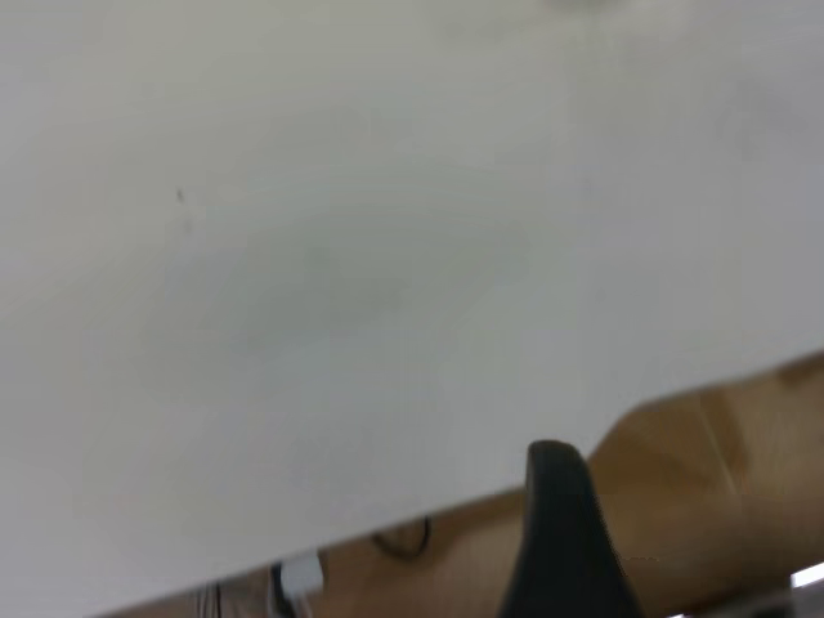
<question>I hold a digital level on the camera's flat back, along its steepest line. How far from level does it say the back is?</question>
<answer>~17°</answer>
